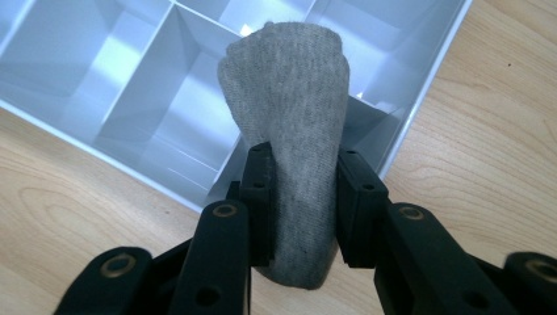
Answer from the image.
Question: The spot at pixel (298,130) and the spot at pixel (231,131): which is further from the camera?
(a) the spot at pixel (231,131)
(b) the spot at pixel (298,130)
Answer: (a) the spot at pixel (231,131)

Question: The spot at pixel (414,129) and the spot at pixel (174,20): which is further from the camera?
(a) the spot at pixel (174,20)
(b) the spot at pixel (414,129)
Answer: (b) the spot at pixel (414,129)

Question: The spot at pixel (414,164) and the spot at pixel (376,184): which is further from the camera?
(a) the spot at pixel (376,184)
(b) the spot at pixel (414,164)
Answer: (b) the spot at pixel (414,164)

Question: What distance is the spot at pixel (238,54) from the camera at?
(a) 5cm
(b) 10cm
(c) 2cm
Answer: (b) 10cm

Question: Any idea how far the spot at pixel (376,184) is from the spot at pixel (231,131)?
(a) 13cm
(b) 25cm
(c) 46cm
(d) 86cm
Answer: (a) 13cm

